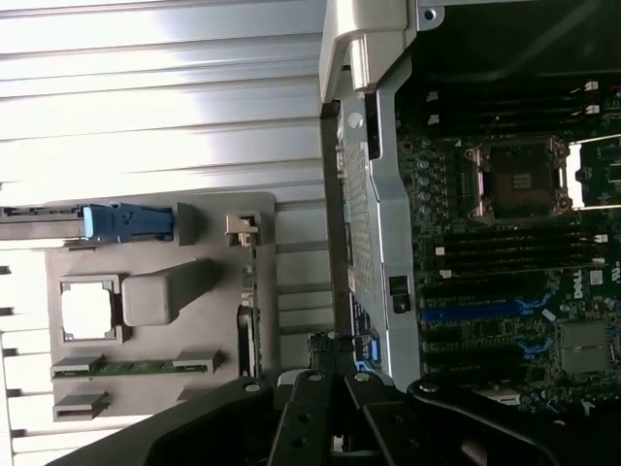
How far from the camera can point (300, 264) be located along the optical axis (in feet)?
1.209

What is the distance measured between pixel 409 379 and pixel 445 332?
169 mm

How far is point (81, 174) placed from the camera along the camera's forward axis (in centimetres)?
36.5

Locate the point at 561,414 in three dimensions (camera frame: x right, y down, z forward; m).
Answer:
(0.236, 0.165, 0.354)

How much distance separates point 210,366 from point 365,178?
223 mm

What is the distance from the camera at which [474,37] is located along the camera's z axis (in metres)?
0.265

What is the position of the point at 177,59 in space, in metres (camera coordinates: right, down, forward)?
(-0.126, -0.170, 0.362)

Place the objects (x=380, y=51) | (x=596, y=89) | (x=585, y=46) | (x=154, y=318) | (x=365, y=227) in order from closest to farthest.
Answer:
1. (x=380, y=51)
2. (x=154, y=318)
3. (x=365, y=227)
4. (x=585, y=46)
5. (x=596, y=89)

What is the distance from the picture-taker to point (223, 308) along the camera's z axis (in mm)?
364

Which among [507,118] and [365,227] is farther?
[507,118]

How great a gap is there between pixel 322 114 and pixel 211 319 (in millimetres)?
217

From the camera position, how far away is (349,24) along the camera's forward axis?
0.198 m

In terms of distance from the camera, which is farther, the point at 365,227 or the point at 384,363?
the point at 365,227

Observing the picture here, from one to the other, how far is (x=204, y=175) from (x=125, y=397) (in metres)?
0.226

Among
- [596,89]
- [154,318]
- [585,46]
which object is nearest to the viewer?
[154,318]

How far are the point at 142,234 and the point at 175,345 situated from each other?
5.51 inches

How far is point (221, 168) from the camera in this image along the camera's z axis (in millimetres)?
366

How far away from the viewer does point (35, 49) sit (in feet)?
1.187

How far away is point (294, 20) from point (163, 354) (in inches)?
13.45

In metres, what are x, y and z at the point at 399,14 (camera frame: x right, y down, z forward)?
(0.046, -0.115, 0.195)

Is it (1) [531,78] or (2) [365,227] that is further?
(1) [531,78]

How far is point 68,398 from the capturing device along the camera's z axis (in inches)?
13.88

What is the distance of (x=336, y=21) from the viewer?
0.671 feet
